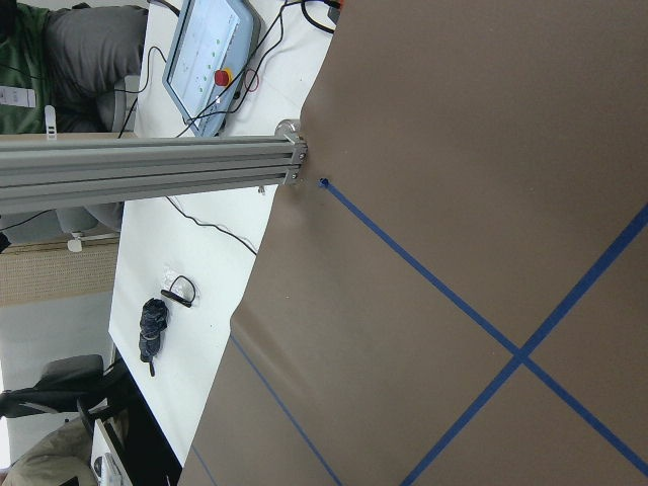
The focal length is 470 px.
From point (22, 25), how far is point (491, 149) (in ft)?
4.562

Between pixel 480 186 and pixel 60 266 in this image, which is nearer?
pixel 480 186

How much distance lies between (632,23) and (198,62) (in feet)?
2.546

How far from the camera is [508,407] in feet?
1.648

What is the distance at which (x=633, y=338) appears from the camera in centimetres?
40.5

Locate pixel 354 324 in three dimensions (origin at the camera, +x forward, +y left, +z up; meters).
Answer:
(0.648, -0.041, -0.115)

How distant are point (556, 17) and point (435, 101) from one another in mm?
134

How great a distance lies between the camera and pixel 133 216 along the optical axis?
136.9 cm

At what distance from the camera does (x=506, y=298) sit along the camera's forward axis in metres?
0.482

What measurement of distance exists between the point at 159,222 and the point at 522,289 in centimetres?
102.3

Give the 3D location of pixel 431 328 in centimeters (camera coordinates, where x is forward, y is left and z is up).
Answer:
(55.6, -12.7, -10.3)

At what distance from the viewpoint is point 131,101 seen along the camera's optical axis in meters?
1.297

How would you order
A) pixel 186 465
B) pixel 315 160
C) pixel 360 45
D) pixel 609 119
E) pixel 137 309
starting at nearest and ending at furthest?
pixel 609 119 < pixel 360 45 < pixel 315 160 < pixel 186 465 < pixel 137 309

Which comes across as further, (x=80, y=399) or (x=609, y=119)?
(x=80, y=399)

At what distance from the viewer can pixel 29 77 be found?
1.295 metres

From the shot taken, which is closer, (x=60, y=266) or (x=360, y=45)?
(x=360, y=45)

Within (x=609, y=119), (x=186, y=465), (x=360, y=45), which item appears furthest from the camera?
(x=186, y=465)

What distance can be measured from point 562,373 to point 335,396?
34.7cm

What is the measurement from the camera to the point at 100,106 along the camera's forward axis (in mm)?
1441

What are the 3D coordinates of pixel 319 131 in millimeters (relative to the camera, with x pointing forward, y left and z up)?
(628, 8, 148)

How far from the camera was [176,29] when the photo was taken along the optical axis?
96.0 centimetres

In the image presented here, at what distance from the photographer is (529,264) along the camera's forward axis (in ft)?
1.505

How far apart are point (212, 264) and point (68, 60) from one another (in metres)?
0.728
